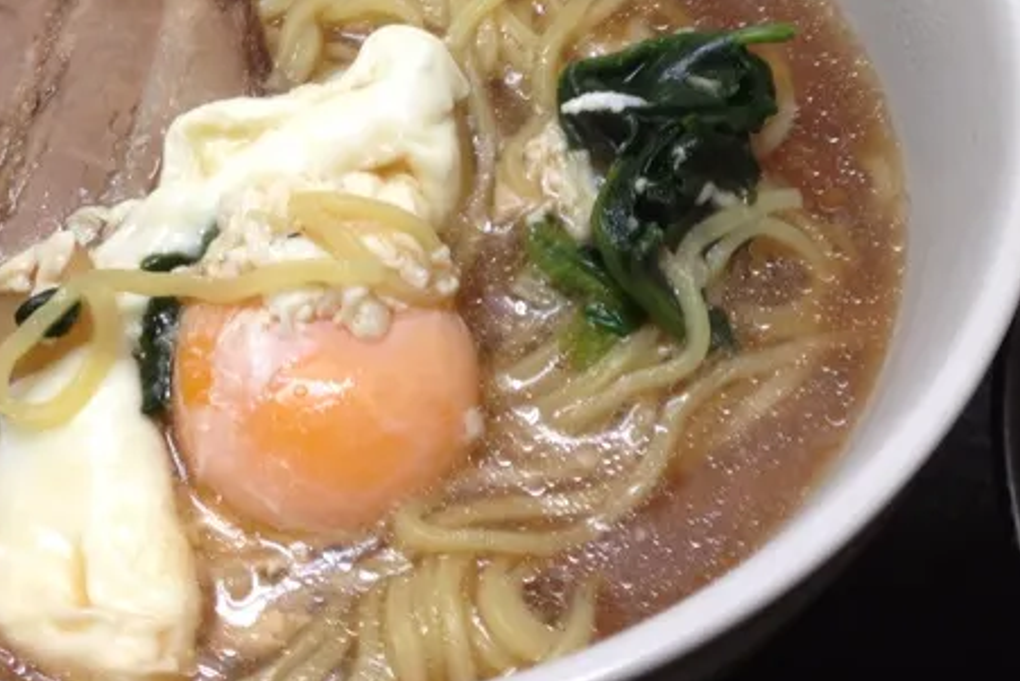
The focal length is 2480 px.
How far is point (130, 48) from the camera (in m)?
0.338
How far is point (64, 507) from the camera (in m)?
0.295
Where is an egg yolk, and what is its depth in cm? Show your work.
Position in the image: (322, 415)
Endpoints: (173, 417), (476, 410)
Size in pixels = √((476 − 173)² + (417 − 410)²) = 303 px
Actual size ≈ 3.7 cm
Depth = focal length × actual size / size in pixels = 2480 × 3.7 / 303 = 30.3 cm
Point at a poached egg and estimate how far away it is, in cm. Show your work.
Position in the image: (238, 376)
Endpoints: (30, 661), (451, 59)
Size in pixels = √((451 − 30)² + (661 − 59)²) = 735 px
Actual size ≈ 9.0 cm
Depth = focal length × actual size / size in pixels = 2480 × 9.0 / 735 = 30.4 cm
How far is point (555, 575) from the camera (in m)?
0.304
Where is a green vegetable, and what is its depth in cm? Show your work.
Position in the image: (657, 164)
Endpoints: (593, 322), (711, 32)
Size in pixels = √((711 − 593)² + (322 − 32)²) = 313 px
Actual size ≈ 4.1 cm
Depth = focal length × actual size / size in pixels = 2480 × 4.1 / 313 = 32.5 cm
